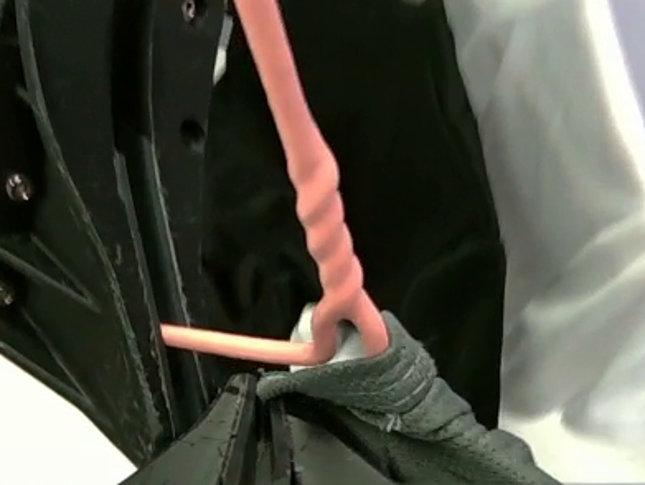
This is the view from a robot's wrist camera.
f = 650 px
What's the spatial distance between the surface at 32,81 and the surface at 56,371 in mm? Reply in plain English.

Between the surface at 32,81 and the surface at 56,371, the distance is 69 mm.

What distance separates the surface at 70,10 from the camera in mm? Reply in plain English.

The distance from the camera to the surface at 70,10 is 144 mm.

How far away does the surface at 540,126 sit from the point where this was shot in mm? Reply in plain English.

The z-distance from the camera to the surface at 540,126 is 383 mm.

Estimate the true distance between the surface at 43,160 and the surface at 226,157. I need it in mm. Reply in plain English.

Taking depth into account, the surface at 43,160 and the surface at 226,157 are 493 mm apart.

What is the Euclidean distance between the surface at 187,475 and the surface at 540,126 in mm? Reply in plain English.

The surface at 187,475 and the surface at 540,126 sit about 344 mm from each other.

